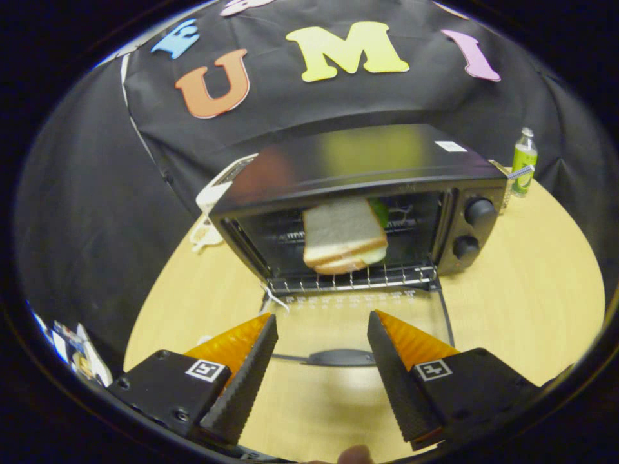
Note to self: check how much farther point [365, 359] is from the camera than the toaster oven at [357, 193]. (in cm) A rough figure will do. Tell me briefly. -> Estimated 4 centimeters.
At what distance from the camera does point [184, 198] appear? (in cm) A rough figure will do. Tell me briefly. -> 87 centimeters or so.
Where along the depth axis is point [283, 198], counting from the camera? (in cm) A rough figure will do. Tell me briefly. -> Estimated at 18 centimeters.
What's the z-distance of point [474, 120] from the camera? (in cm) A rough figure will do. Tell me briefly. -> 44 centimeters.
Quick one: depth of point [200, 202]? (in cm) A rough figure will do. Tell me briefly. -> 37 centimeters or so.
